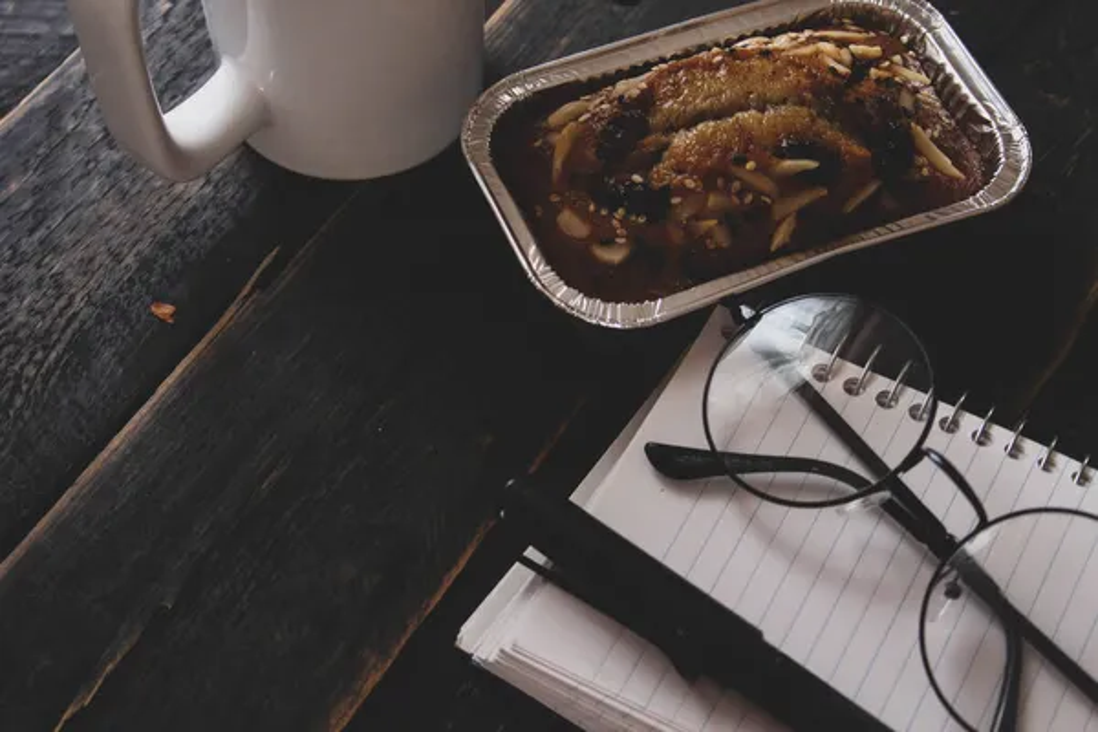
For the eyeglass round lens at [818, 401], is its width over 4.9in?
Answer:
No
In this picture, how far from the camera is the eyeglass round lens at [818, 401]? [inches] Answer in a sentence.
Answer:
Seen from the camera, the eyeglass round lens at [818, 401] lies at a depth of 17.8in.
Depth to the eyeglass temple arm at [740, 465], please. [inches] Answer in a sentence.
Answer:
The estimated depth of the eyeglass temple arm at [740, 465] from the camera is 17.4in.
